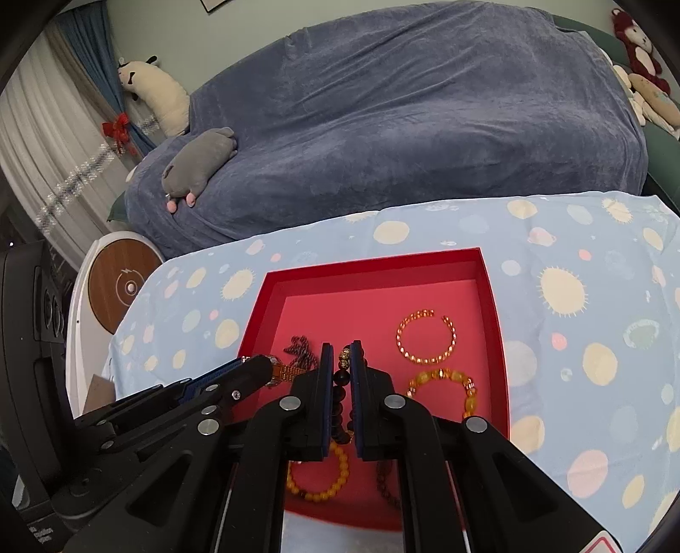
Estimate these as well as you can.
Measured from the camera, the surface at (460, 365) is 213 mm away.
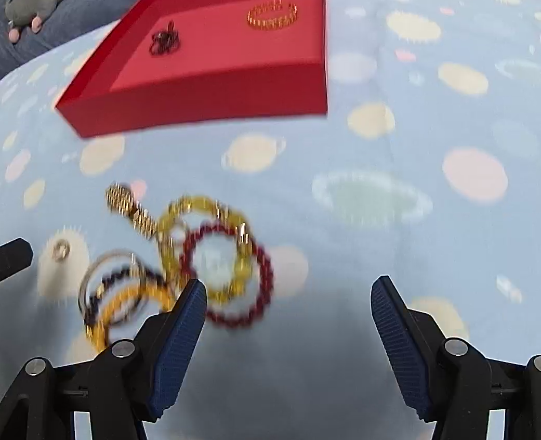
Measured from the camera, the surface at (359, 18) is 292 mm away.
